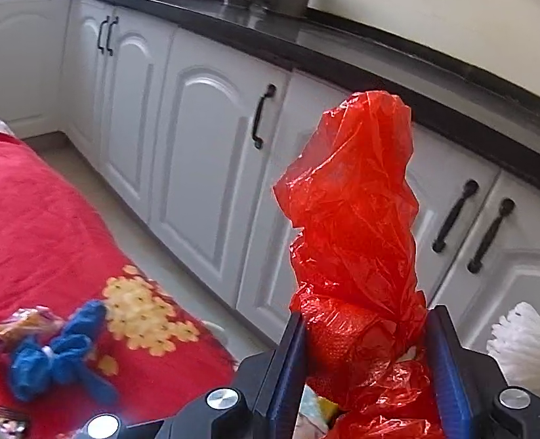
Say how far the spot at (433, 200) is from the spot at (198, 153). A rough figure will do. Tell me briefly. Measured in 3D, the distance from the spot at (433, 200) to the spot at (198, 153) is 567mm.
How far off is the spot at (189, 4) from the spot at (294, 346)? A rough figure will do. Tell me briefly. The distance from the spot at (294, 346) to the spot at (189, 4) is 1008mm.
Can you tell if the spot at (145, 294) is closer to the camera than the spot at (371, 121)? no
